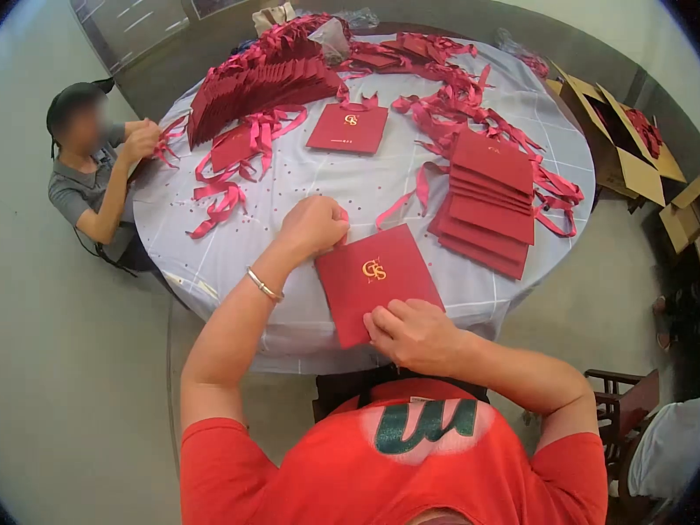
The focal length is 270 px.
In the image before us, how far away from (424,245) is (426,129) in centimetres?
26.7

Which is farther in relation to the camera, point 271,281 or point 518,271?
point 518,271

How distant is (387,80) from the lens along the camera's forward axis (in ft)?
1.974

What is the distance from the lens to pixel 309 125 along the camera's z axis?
0.531 m

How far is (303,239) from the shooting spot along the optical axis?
30.7cm

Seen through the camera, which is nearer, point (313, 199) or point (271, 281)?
point (271, 281)

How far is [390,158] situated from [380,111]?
133mm

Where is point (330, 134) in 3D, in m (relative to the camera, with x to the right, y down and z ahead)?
(-0.037, -0.256, 0.492)

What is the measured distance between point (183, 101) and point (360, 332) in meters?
1.015

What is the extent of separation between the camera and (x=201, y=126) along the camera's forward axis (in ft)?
1.765

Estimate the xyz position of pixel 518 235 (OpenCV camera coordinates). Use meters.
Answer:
(0.241, -0.039, 0.329)

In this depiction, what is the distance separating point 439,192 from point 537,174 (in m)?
0.226

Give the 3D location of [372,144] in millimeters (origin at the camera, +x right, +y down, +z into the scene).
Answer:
(43, -224, 479)

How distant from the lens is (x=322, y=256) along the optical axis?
38.8 centimetres

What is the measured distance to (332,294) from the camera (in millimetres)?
359

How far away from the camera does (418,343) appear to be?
0.859 ft

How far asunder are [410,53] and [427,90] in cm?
19.6

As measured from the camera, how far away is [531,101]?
50.1cm

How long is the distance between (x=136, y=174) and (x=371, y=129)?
1.887ft

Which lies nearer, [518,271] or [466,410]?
[466,410]

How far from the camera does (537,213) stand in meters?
0.384
